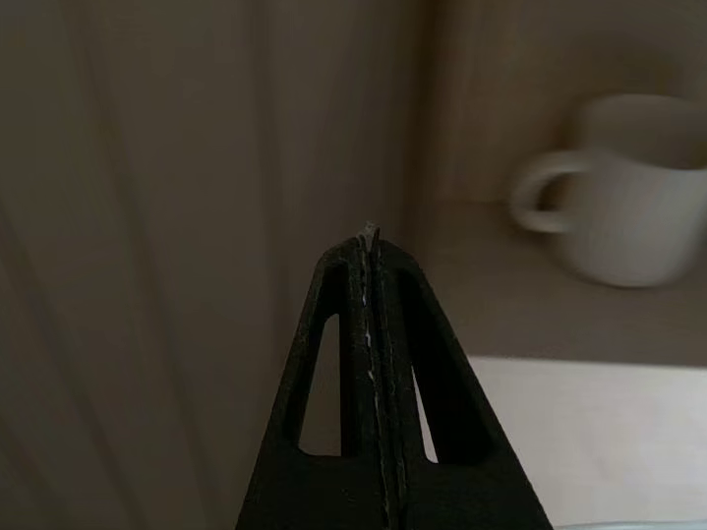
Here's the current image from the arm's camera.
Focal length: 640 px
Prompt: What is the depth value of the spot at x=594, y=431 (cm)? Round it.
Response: 36 cm

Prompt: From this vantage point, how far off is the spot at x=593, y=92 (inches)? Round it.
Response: 18 in

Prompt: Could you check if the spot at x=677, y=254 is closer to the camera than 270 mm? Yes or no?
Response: No

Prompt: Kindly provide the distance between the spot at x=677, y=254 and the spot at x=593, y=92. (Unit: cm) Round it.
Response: 12 cm

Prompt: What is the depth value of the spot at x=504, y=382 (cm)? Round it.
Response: 38 cm

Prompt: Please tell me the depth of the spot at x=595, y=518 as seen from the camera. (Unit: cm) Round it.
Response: 32 cm

